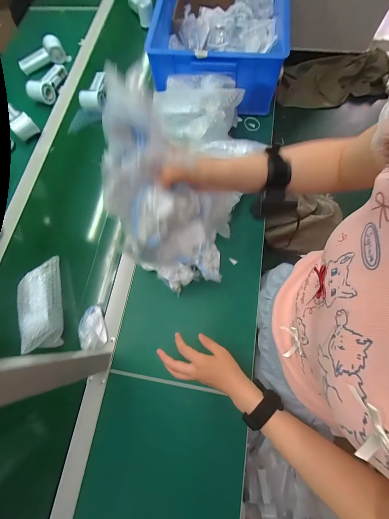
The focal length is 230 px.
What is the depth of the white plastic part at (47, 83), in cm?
72.6
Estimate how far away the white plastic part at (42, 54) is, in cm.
76.7
